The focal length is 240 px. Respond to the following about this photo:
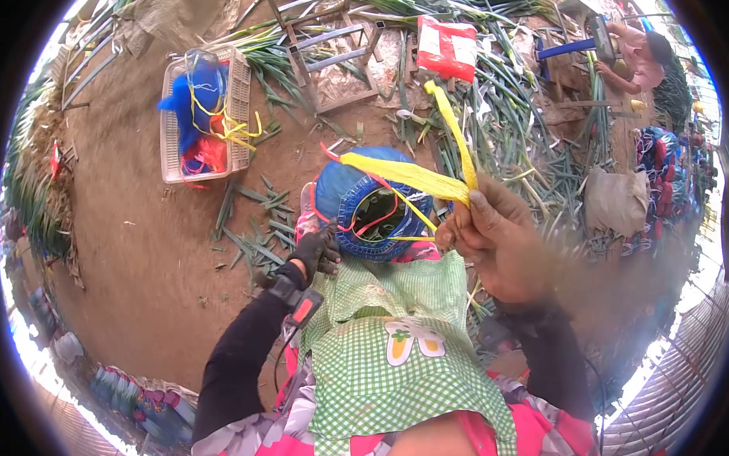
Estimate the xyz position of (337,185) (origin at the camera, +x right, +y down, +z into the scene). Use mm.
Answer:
(-60, -92, 530)

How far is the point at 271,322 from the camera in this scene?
1.078 ft

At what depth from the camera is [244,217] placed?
1178 millimetres

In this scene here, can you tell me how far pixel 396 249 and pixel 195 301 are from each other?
1.399m

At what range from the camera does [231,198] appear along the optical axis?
1.117 metres

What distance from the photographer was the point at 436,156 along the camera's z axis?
1.148 meters

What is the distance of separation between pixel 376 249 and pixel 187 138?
1.048 m

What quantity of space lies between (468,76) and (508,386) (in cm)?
107.8

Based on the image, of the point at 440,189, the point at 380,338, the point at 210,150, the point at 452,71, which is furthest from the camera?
the point at 210,150

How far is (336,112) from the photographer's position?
1052mm

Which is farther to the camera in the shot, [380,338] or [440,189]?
[380,338]

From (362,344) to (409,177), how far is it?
0.591ft

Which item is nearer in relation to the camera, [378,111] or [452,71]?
[452,71]

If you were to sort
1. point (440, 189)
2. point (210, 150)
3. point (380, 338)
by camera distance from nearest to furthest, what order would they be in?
1. point (440, 189)
2. point (380, 338)
3. point (210, 150)

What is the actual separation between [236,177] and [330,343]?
110.1 cm

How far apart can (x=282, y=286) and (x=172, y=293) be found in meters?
1.485

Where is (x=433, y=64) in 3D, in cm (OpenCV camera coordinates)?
(26.9, -65.2, 78.0)

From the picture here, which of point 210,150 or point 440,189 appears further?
point 210,150

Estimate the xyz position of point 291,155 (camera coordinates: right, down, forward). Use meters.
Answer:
(-0.348, -0.345, 1.089)

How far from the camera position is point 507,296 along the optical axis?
0.185m

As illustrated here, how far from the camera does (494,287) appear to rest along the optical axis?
19.1cm

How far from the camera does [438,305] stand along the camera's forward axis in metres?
0.487

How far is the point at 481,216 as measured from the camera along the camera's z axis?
0.171 m
